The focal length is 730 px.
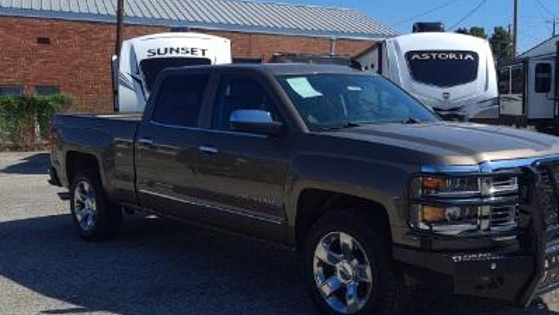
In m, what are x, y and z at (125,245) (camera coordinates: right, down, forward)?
(-1.65, 0.94, 7.83)

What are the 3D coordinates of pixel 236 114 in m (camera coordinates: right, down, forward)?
(-0.32, -0.32, 5.42)

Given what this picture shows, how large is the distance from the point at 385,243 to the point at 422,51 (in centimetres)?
1156

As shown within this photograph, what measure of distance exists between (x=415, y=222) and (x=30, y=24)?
27.6 meters

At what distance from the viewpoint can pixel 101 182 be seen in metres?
7.83

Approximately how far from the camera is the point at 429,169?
443cm

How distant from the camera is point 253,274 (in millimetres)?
6546

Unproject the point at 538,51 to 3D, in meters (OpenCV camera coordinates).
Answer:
(7.84, -3.21, 21.86)

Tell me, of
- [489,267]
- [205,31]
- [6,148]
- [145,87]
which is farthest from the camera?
[205,31]

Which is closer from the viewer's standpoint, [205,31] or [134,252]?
[134,252]

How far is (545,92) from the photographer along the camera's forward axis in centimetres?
2084

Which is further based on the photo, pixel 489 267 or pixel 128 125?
pixel 128 125

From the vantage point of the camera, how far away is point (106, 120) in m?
7.78

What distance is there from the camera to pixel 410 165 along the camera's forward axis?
454 cm

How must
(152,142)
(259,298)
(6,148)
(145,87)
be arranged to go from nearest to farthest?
(259,298)
(152,142)
(145,87)
(6,148)

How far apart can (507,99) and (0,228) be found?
18.4m

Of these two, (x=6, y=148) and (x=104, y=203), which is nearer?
(x=104, y=203)

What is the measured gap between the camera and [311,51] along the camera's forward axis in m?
35.3

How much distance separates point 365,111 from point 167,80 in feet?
6.96

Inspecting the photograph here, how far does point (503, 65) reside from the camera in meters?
24.5

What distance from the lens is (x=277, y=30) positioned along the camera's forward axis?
1347 inches

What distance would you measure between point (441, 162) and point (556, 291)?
2161 millimetres

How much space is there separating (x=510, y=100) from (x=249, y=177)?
19.2 metres
